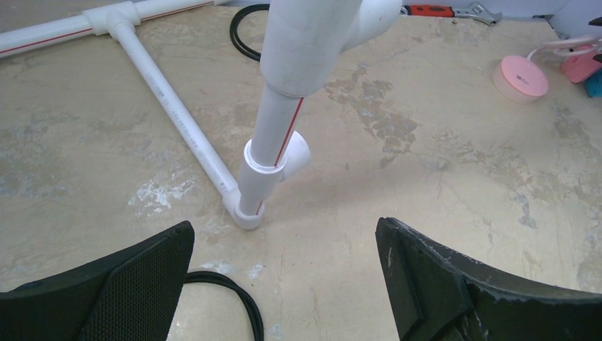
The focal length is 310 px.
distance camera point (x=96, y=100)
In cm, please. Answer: about 40.7 centimetres
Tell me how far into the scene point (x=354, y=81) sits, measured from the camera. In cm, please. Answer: about 52.1 centimetres
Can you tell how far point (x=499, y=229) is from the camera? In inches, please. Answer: about 17.9 inches
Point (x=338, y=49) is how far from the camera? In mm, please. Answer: about 127 millimetres
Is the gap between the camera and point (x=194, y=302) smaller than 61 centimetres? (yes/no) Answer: yes
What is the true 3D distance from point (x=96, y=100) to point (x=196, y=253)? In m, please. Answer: about 0.252 metres
